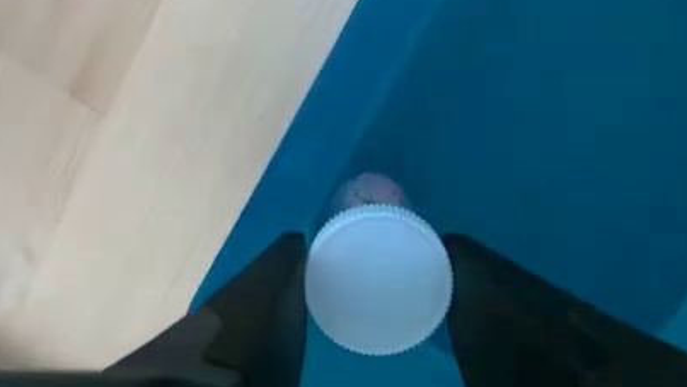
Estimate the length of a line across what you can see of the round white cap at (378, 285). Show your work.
True span ~ 2.9 cm
Opposite edges: (378, 205), (378, 355)
Apparent span = 355 - 205 = 150 px
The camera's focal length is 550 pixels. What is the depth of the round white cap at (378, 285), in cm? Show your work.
Depth = focal length * true span / apparent span = 550 * 2.9 / 150 = 10.6 cm
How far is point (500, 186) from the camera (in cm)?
16.6
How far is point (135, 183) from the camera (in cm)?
18.9
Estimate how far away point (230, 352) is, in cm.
6.2
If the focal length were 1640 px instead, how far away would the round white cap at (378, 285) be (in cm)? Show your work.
Depth = focal length * true span / apparent span = 1640 * 2.9 / 150 = 31.7 cm
